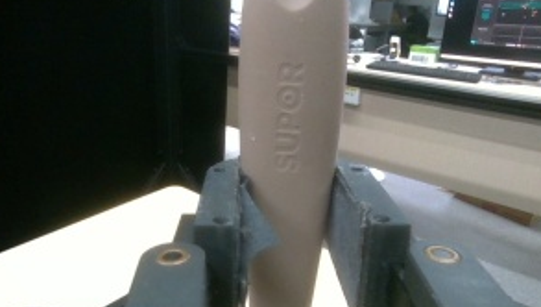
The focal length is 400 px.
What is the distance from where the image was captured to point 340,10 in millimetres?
85

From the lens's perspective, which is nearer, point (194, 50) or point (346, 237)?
point (346, 237)

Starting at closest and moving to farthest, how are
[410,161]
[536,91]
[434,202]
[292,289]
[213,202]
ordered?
[213,202], [292,289], [536,91], [410,161], [434,202]

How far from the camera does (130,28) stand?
1451mm

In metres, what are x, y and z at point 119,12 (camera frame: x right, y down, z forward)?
(-0.537, -0.499, 1.399)

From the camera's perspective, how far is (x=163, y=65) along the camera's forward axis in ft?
5.01

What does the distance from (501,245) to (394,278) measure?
2206 mm

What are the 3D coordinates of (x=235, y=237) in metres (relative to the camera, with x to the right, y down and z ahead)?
(-0.007, 0.016, 0.075)

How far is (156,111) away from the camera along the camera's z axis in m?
1.63

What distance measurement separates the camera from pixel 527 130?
147.4 cm

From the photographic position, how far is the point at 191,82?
1.58m

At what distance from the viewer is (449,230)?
2060 millimetres

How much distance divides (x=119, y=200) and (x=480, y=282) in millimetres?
1733

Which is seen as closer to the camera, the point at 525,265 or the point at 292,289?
the point at 292,289

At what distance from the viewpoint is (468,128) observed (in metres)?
1.58

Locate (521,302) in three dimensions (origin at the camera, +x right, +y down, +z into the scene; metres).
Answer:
(0.967, 0.575, 1.577)

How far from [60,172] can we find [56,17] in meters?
0.54

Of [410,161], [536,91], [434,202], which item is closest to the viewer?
[536,91]

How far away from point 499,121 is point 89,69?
4.881 feet

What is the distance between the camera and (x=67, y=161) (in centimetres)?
141.7

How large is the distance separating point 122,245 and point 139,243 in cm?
2.4

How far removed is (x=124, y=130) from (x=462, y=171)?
1.36 meters
